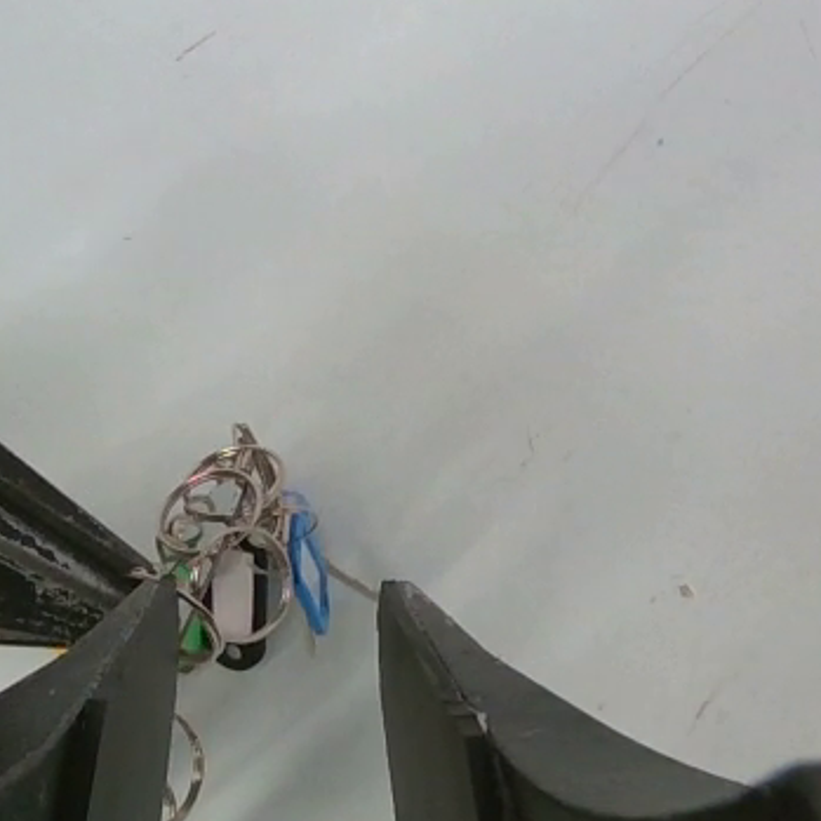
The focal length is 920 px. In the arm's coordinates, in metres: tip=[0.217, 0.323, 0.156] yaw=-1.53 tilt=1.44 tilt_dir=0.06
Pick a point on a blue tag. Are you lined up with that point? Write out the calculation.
Blue tag: pixel (311, 577)
Spot straight below the gripper: (359, 808)
Gap right in the image ≈ -0.012 m
Gap up in the image ≈ 0.074 m
Image right, in the arm's axes = (cos(yaw), sin(yaw)) = (cos(-1.53), sin(-1.53)) = (0.041, -0.999)
Image up, in the arm's axes = (-sin(yaw), cos(yaw)) = (0.999, 0.041)
Move = gap right × image right + gap up × image up = -0.012 × (0.041, -0.999) + 0.074 × (0.999, 0.041) = (0.073, 0.015) m
New position = tip + move = (0.217, 0.323) + (0.073, 0.015) = (0.290, 0.338) m
Length of the move = √(0.073² + 0.015²) = 0.075 m
Lined up (within 0.02 m)? 0.075 ≥ 0.02, so no
